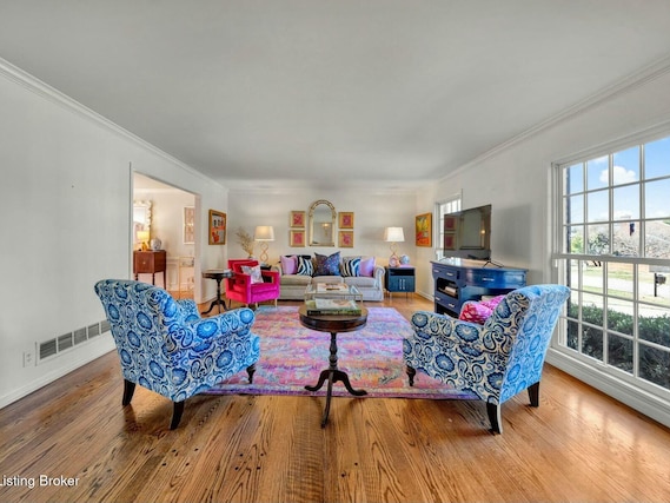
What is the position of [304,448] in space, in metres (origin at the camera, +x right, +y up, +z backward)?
(-0.18, -1.13, -1.58)

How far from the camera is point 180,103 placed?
2.36 metres

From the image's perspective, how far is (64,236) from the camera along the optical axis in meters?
2.35

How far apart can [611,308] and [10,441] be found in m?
4.34

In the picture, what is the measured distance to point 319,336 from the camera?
3.40 meters

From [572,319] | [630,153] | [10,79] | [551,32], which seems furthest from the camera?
[572,319]

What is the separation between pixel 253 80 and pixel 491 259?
3.47 meters

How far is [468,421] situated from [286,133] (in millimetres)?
3084

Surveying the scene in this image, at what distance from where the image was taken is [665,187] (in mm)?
2019

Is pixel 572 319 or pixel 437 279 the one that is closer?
pixel 572 319

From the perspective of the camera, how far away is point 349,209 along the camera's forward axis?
21.1ft

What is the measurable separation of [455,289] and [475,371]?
2.04 m

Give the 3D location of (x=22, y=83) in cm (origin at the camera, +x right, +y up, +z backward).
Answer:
(-234, 126, -196)

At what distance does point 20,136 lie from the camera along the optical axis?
78.7 inches

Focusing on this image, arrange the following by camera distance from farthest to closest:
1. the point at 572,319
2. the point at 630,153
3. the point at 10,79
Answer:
the point at 572,319, the point at 630,153, the point at 10,79

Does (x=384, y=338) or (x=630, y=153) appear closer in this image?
(x=630, y=153)

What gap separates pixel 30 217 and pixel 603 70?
4355 millimetres

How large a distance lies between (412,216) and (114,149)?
5.57m

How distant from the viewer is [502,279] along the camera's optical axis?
3096 millimetres

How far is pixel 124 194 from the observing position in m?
3.04

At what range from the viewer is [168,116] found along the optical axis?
261 cm

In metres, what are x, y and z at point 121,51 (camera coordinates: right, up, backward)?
(-1.35, 1.27, -1.69)

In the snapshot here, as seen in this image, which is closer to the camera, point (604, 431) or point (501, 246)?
point (604, 431)
